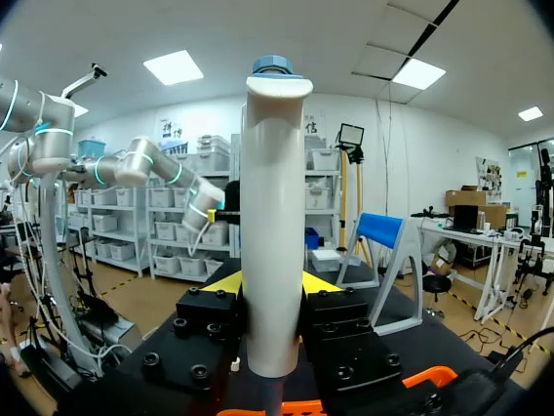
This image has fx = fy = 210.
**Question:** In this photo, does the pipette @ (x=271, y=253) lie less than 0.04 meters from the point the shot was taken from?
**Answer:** No.

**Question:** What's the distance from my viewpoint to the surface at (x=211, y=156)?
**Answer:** About 2.21 meters from the camera.

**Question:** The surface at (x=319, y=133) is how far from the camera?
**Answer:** 2.68 meters or so.

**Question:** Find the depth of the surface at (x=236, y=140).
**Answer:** Close to 2.18 meters.

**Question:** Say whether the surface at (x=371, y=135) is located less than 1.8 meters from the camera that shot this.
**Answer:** No.

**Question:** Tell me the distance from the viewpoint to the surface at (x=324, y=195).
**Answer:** Roughly 2.16 meters.

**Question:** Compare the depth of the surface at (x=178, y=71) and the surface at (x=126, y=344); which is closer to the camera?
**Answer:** The closer one is the surface at (x=126, y=344).

